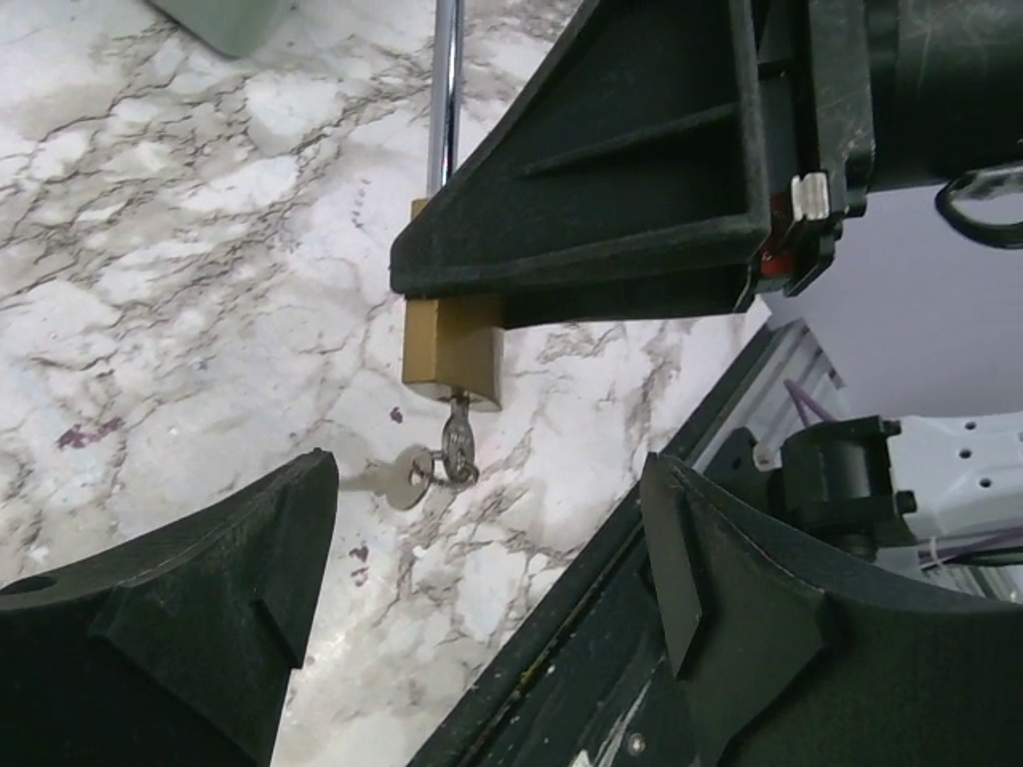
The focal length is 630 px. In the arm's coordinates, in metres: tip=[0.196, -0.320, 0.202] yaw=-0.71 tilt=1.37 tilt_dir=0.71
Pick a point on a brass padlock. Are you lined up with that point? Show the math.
Brass padlock: pixel (449, 355)
Spot straight below the gripper: (256, 575)
Offset right in the picture ≈ -0.015 m (measured parallel to the ground, though from here the point appears right of the landing spot)
Offset up in the picture ≈ 0.024 m
Picture right, in the arm's axes = (cos(yaw), sin(yaw)) = (cos(-0.71), sin(-0.71)) = (0.758, -0.652)
Picture up, in the arm's axes = (-sin(yaw), cos(yaw)) = (0.652, 0.758)
Move = offset right * picture right + offset up * picture up = -0.015 * (0.758, -0.652) + 0.024 * (0.652, 0.758) = (0.004, 0.028) m
Target = tip + move = (0.196, -0.320) + (0.004, 0.028) = (0.200, -0.292) m
Length of the move = sqrt(0.004^2 + 0.028^2) = 0.028 m
Lined up (within 0.02 m)? 0.028 >= 0.02, so no
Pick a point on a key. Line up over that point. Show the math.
Key: pixel (457, 435)
Spot straight below the gripper: (256, 575)
Offset right in the picture ≈ 0.000 m
Offset up in the picture ≈ 0.013 m
Picture right, in the arm's axes = (cos(yaw), sin(yaw)) = (cos(-0.71), sin(-0.71)) = (0.758, -0.652)
Picture up, in the arm's axes = (-sin(yaw), cos(yaw)) = (0.652, 0.758)
Move = offset right * picture right + offset up * picture up = 0.000 * (0.758, -0.652) + 0.013 * (0.652, 0.758) = (0.008, 0.010) m
Target = tip + move = (0.196, -0.320) + (0.008, 0.010) = (0.204, -0.310) m
Length of the move = sqrt(0.008^2 + 0.010^2) = 0.013 m
Lined up before the move (within 0.02 m)? 0.013 < 0.02, so yes
